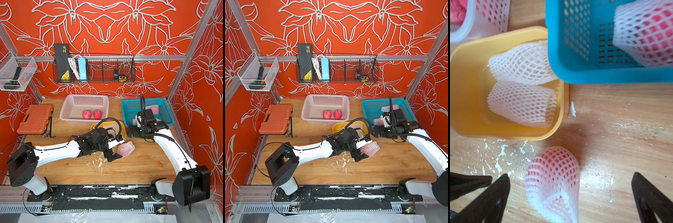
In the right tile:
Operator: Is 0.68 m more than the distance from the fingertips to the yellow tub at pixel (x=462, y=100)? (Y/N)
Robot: Y.
